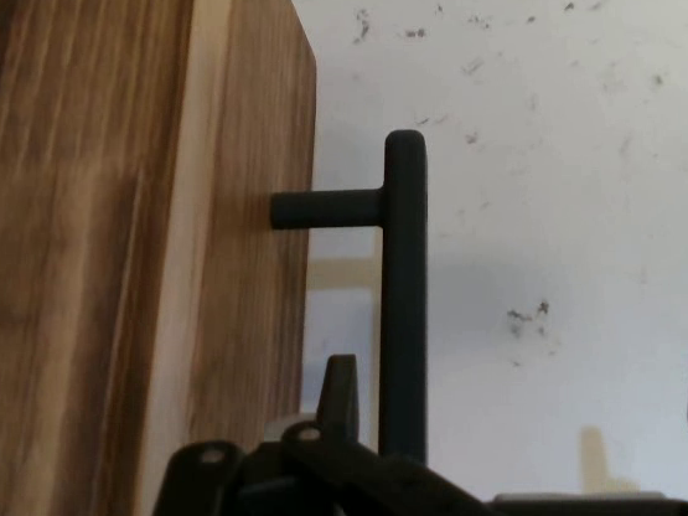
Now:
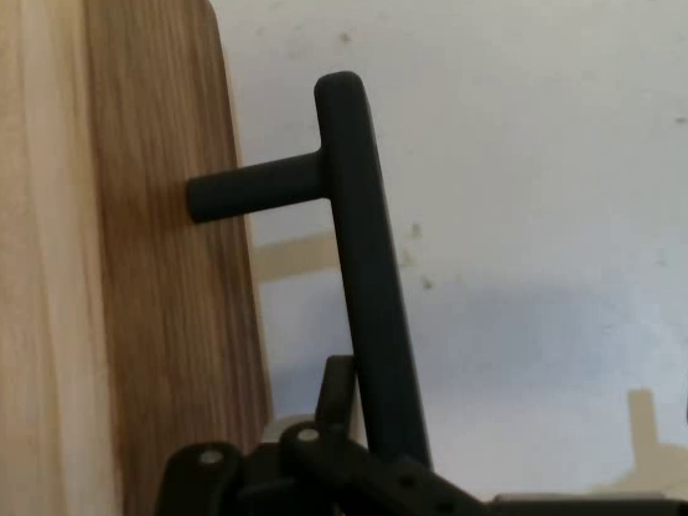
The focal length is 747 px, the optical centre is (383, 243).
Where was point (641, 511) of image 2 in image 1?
on the gripper
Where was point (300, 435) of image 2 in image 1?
on the gripper
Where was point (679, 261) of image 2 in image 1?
out of view
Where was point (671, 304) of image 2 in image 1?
out of view
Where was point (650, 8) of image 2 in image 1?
out of view
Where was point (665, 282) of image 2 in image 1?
out of view
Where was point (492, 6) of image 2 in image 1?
out of view
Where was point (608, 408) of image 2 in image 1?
out of view
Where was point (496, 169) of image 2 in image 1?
out of view
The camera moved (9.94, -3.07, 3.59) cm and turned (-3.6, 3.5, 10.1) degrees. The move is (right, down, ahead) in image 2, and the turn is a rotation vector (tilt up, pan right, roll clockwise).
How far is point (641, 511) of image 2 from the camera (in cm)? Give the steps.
In image 1: it moves with the camera, so can't triangulate
Estimated depth ≈ 10.8 cm
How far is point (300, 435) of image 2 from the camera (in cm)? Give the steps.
In image 1: it moves with the camera, so can't triangulate
Estimated depth ≈ 12.6 cm
